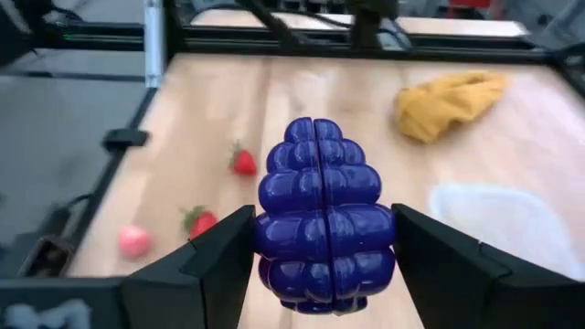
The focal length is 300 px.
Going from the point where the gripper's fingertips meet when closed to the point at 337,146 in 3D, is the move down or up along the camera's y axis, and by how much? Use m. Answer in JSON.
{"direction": "up", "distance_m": 0.025}

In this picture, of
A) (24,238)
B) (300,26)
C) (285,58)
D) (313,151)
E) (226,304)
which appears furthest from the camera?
(300,26)

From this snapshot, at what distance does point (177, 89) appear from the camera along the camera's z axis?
493 mm

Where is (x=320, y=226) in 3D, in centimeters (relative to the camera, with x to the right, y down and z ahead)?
(0.8, 1.7, 8.5)

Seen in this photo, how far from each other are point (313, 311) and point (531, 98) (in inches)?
23.76

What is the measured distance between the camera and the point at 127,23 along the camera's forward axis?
1.919ft

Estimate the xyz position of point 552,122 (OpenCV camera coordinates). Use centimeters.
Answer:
(41.5, -7.0, 47.0)

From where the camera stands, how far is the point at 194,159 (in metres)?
0.398

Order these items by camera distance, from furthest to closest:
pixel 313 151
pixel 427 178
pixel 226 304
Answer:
pixel 427 178 → pixel 313 151 → pixel 226 304

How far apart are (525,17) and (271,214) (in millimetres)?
3383

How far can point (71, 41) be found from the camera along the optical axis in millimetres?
548

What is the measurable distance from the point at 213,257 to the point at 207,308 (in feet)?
0.034

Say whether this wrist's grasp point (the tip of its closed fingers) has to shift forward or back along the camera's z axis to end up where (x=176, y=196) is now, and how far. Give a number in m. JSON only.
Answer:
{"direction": "forward", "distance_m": 0.251}

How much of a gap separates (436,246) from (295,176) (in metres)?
0.043

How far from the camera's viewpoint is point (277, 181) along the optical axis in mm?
93

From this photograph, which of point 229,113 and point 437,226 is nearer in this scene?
point 437,226

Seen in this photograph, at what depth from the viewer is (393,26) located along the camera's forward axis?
0.578 meters

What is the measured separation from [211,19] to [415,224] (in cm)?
66.1

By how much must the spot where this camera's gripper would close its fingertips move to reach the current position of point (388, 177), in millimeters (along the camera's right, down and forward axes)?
(113, -3, 279)

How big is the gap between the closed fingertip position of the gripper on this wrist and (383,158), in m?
0.321

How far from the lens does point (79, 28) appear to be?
0.566 meters

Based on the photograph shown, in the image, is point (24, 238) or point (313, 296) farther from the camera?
point (24, 238)

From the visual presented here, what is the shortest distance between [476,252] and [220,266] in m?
0.059

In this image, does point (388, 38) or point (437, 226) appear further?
point (388, 38)

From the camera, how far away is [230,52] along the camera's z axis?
560 mm

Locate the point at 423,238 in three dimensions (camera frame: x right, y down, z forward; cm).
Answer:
(3.6, 2.0, 8.2)

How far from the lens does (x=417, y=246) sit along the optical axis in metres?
0.085
